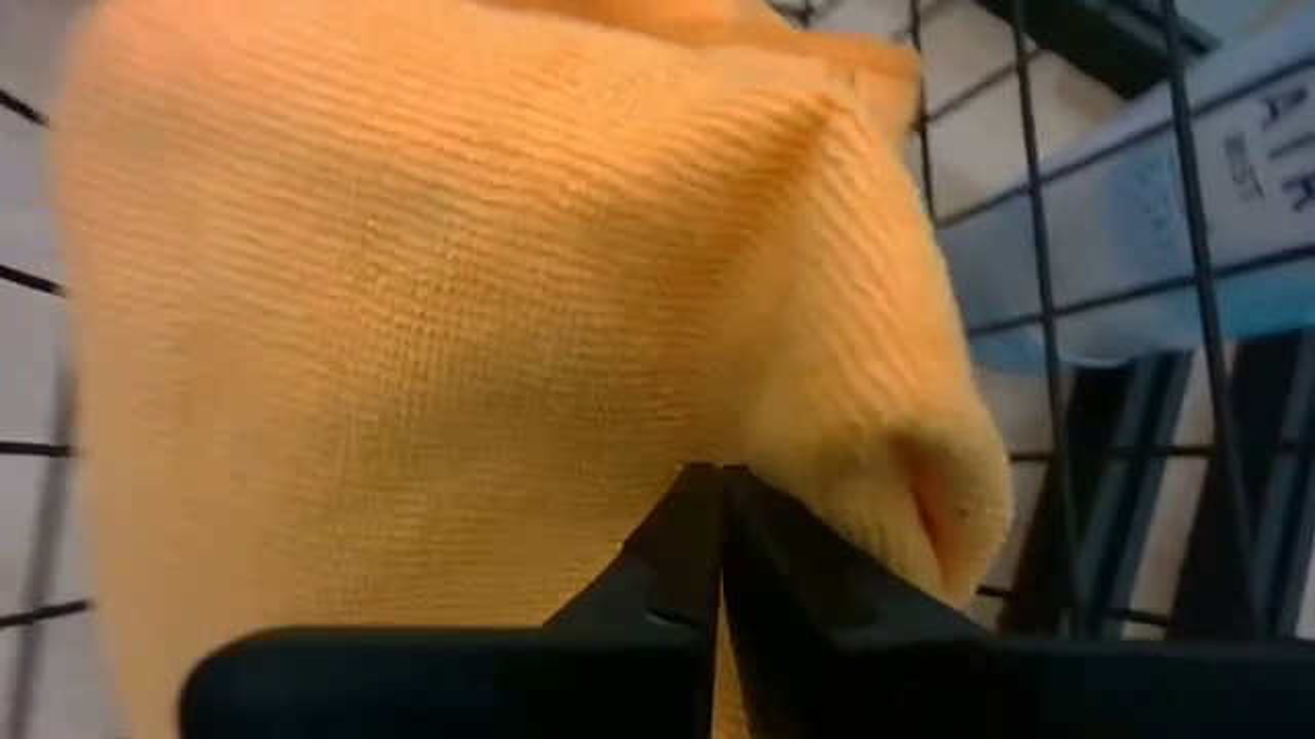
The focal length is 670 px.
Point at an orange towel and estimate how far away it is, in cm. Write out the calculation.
Position in the image: (455, 308)
Edges: (77, 379), (931, 237)
Apparent span = sqrt((931 - 77)^2 + (379 - 237)^2) = 866 px
Real span ≈ 13.9 cm
Distance = focal length * real span / apparent span = 670 * 13.9 / 866 = 10.8 cm
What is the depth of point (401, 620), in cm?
11.3
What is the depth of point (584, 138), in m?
0.098
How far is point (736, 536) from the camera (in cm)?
8.8
